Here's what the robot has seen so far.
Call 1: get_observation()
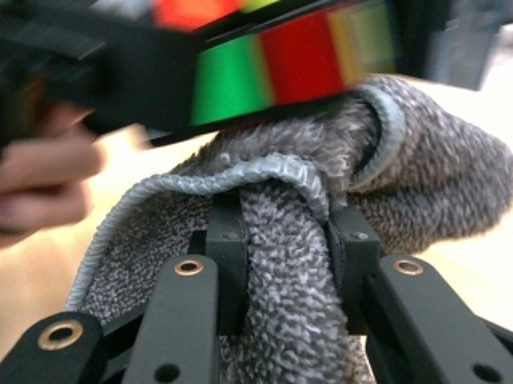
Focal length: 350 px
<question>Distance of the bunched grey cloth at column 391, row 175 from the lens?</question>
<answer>9.8 centimetres.</answer>
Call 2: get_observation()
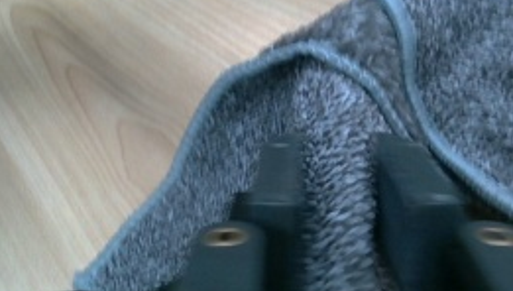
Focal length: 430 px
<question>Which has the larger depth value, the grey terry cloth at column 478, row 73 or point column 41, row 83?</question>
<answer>Point column 41, row 83.</answer>
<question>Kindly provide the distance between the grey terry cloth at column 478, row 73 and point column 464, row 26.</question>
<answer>1.4 centimetres.</answer>
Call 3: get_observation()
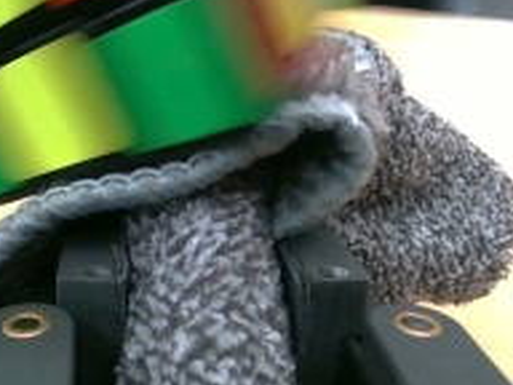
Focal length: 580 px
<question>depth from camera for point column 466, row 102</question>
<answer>41.6 centimetres.</answer>
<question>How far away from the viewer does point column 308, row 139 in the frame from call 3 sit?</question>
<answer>8.8 centimetres.</answer>
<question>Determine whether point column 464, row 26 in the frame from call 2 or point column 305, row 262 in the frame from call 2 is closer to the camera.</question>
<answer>Point column 305, row 262 in the frame from call 2.</answer>
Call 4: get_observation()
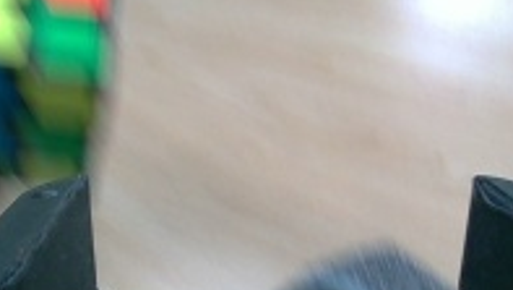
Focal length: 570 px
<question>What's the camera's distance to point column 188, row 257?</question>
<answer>28.7 centimetres.</answer>
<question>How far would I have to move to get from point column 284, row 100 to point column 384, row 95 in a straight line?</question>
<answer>6.5 centimetres.</answer>
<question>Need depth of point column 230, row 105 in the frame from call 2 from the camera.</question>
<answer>14.2 centimetres.</answer>
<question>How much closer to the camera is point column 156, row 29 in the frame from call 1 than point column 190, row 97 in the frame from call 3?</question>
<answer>2.2 centimetres.</answer>
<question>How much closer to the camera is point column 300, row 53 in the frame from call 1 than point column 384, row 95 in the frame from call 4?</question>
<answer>30.9 centimetres.</answer>
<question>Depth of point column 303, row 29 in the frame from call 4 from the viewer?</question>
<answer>46.4 centimetres.</answer>
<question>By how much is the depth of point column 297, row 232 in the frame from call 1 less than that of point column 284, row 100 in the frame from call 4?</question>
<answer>31.1 centimetres.</answer>
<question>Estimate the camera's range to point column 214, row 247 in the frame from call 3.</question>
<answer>7.6 centimetres.</answer>
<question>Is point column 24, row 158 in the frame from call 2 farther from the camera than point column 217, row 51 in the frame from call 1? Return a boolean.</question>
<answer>True</answer>
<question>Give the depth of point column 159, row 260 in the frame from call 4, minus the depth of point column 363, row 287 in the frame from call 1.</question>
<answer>21.3 centimetres.</answer>
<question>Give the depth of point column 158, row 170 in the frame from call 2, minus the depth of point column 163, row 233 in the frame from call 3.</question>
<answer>10.2 centimetres.</answer>
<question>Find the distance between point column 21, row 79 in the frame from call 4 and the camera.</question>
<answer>15.1 centimetres.</answer>
